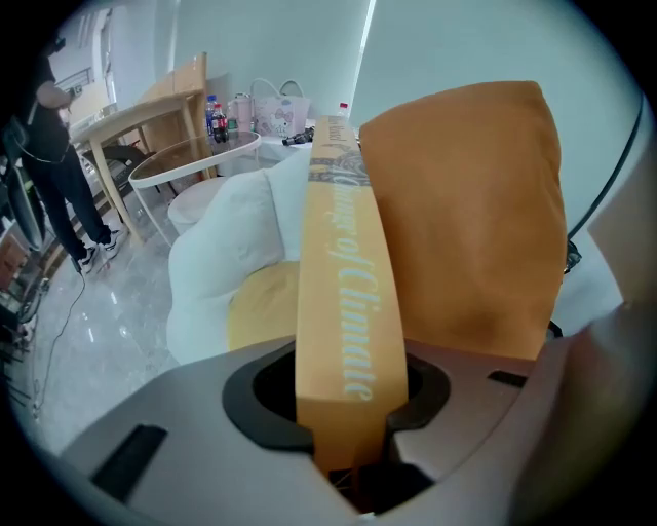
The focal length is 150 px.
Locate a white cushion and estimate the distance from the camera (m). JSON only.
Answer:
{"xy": [221, 258], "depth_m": 0.341}

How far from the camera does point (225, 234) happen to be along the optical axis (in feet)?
1.145

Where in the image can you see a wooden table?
[143,113]

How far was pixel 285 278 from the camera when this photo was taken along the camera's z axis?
1.321 ft

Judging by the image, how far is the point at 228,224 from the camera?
1.157 ft

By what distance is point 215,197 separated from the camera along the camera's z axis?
368 mm

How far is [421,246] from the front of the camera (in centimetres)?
18.0

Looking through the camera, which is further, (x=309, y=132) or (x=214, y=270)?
(x=309, y=132)

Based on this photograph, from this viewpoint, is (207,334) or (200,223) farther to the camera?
(200,223)

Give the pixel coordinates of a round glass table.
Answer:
(194,158)

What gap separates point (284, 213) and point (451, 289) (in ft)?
1.350

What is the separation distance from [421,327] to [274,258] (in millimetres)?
386

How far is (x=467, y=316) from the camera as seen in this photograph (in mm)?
139

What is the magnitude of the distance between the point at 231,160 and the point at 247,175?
0.733m

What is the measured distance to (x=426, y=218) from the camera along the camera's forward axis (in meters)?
0.175

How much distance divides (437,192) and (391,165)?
9.1 cm

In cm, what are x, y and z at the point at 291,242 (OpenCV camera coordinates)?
(-11.0, -5.1, 44.3)

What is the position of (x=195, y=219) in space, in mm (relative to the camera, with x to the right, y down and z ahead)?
(-565, -174, 528)

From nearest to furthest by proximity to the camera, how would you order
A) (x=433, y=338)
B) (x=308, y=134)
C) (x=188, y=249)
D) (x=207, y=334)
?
1. (x=433, y=338)
2. (x=207, y=334)
3. (x=188, y=249)
4. (x=308, y=134)

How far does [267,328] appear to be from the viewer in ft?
1.044
